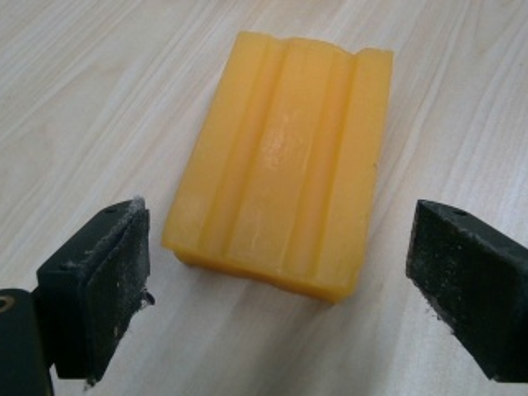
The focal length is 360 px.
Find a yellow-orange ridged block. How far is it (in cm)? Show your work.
Position in the image: (281, 160)
Endpoints: (198, 134), (375, 181)
Apparent span = √((375 - 198)² + (181 - 134)²) = 183 px
Actual span ≈ 6.9 cm
Depth = focal length × actual span / apparent span = 360 × 6.9 / 183 = 13.6 cm
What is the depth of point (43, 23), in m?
0.225
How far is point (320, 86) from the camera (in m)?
0.148
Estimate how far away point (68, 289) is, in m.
0.063
